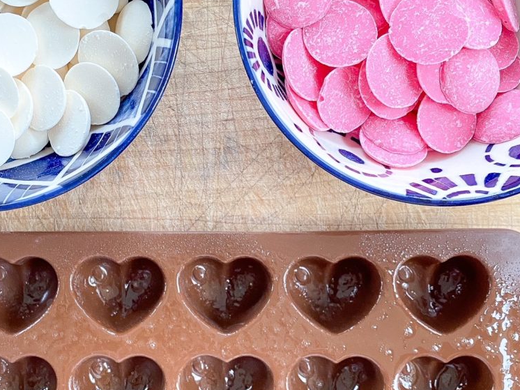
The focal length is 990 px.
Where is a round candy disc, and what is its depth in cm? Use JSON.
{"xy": [427, 28], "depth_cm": 31.5}
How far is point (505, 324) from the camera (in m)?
0.349
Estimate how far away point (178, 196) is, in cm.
35.4
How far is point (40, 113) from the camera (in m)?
0.327
